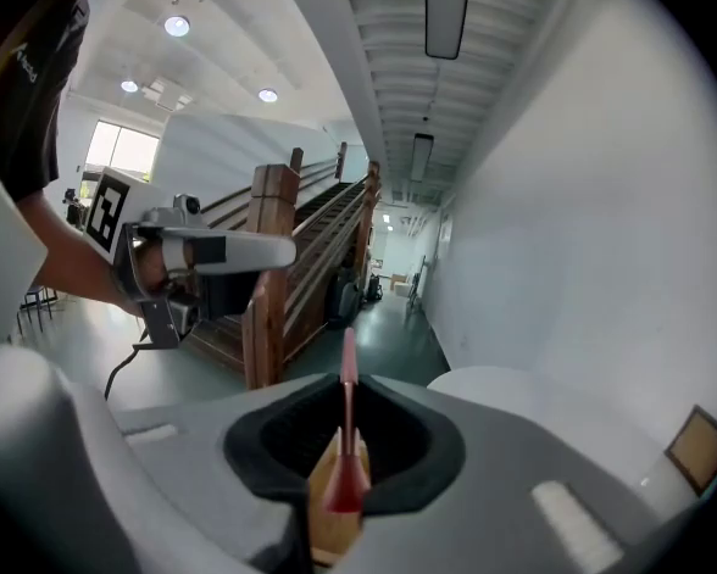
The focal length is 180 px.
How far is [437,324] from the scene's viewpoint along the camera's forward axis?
2482 mm

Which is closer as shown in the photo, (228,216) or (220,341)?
(220,341)

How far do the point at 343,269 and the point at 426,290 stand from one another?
8.255ft

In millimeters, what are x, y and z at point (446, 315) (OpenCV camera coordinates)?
(1097, 350, 2163)

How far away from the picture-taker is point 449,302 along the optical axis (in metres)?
2.18

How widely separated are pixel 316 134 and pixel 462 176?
3.20m

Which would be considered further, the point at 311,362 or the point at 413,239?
the point at 413,239

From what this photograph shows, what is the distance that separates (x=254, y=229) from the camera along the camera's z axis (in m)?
0.74

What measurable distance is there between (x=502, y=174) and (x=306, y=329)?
2.15 meters

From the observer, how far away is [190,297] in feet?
0.46

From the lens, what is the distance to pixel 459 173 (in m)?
2.55

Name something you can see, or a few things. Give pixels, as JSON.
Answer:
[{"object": "makeup stick", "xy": [346, 345]}]

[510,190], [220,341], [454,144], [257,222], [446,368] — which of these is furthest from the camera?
[454,144]

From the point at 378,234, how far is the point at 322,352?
11.133 feet

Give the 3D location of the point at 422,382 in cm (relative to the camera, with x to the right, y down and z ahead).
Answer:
(59.1, 87.0, 154.5)

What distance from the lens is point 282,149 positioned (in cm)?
247.0

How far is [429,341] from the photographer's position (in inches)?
94.07

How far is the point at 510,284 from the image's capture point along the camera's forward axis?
96.1cm
